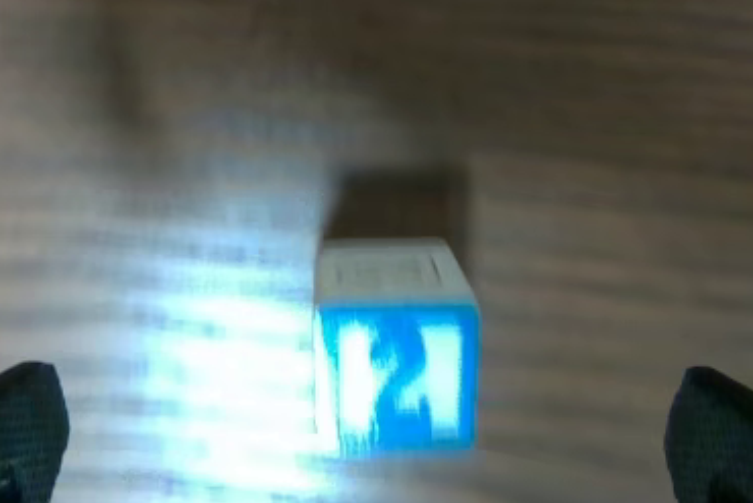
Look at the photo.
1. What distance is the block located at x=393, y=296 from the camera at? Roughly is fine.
~12 cm
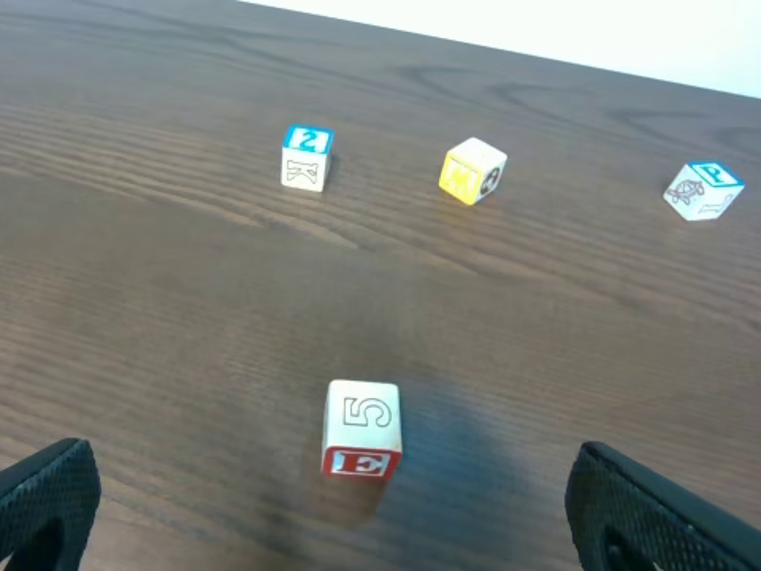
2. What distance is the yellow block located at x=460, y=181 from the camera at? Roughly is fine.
~35 cm
